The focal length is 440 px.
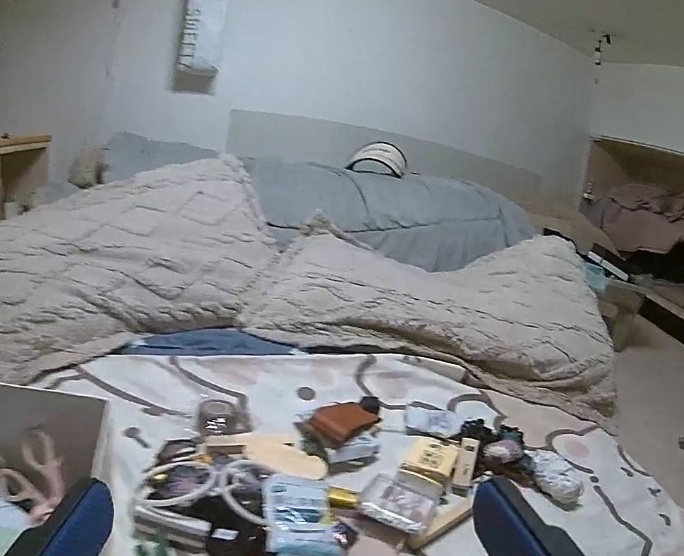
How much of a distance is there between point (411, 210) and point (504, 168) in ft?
2.119

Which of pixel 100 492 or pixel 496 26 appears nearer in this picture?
pixel 100 492

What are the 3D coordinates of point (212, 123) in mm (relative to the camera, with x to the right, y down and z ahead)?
(-370, -477, 1213)

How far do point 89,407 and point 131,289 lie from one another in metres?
0.369

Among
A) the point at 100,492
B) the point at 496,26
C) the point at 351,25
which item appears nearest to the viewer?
the point at 100,492

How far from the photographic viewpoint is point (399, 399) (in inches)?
23.18

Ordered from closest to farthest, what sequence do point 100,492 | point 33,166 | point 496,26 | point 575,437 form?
1. point 100,492
2. point 575,437
3. point 33,166
4. point 496,26

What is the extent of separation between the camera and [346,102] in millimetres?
1299

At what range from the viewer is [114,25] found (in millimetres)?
1018

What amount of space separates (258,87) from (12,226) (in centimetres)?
84.5

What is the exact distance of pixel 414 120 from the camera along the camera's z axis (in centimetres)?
137.3

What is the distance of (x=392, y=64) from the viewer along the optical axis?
4.239 feet

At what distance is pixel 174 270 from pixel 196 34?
0.748 metres

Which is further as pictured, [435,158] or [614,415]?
[435,158]

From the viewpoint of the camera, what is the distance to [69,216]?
26.17 inches

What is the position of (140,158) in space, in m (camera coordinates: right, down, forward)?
(-0.440, -0.288, 0.885)

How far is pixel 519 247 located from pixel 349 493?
0.731 meters

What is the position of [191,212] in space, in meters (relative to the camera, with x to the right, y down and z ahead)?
(-0.283, -0.134, 0.796)

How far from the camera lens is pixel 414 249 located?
107.2 centimetres

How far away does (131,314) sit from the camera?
2.002ft

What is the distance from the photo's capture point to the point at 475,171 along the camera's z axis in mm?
1487

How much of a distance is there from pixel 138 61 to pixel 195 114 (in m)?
0.256

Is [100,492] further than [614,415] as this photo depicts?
No
